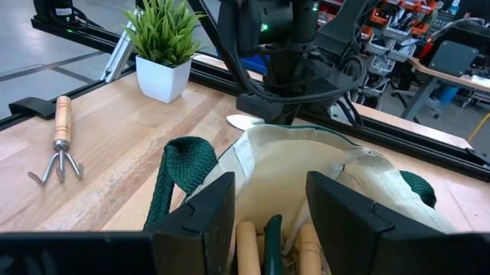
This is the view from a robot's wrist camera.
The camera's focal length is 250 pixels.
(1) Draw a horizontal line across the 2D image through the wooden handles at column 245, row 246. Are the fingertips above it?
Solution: yes
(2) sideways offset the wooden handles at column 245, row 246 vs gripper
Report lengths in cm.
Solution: 1.2 centimeters left
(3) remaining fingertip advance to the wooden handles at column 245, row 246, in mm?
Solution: 61 millimeters
